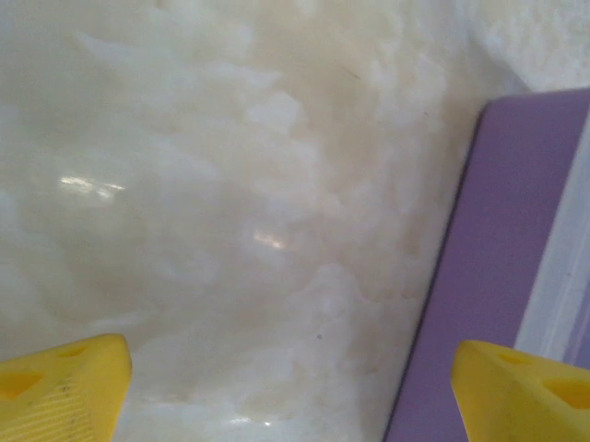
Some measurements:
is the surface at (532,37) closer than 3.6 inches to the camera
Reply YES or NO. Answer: NO
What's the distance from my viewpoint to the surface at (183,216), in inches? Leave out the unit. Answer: 4.5
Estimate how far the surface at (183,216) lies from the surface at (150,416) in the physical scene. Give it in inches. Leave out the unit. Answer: 2.8
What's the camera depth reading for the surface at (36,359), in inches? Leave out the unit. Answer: 3.0
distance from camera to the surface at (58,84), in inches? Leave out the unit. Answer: 3.5
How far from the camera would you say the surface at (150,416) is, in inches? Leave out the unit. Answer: 4.9
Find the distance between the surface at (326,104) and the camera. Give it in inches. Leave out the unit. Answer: 5.4
